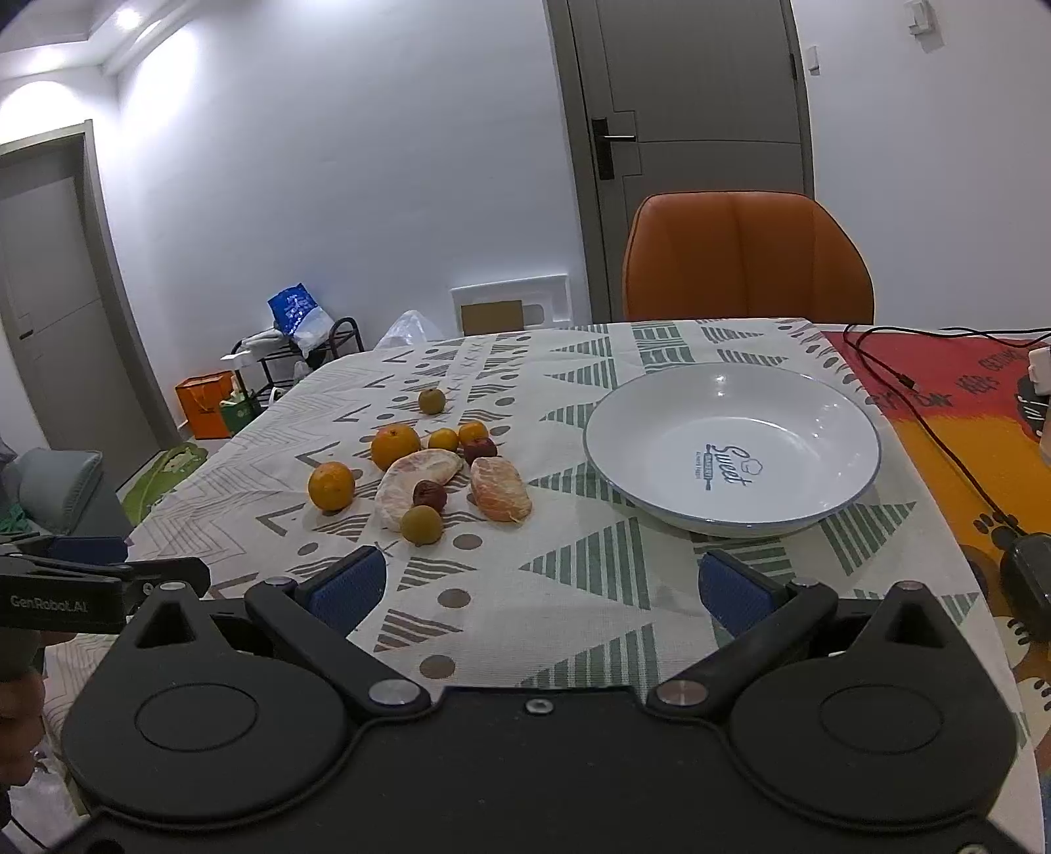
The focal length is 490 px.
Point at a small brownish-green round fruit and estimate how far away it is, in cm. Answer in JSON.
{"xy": [421, 526], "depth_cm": 30.5}
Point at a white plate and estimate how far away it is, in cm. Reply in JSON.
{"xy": [742, 452], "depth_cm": 33.8}
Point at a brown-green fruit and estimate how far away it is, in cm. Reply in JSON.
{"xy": [476, 449], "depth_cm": 37.6}
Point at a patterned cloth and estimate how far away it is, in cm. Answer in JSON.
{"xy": [585, 594], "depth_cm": 25.5}
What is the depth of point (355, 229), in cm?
176.5
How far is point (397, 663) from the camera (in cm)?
22.6
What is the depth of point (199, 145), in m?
1.59
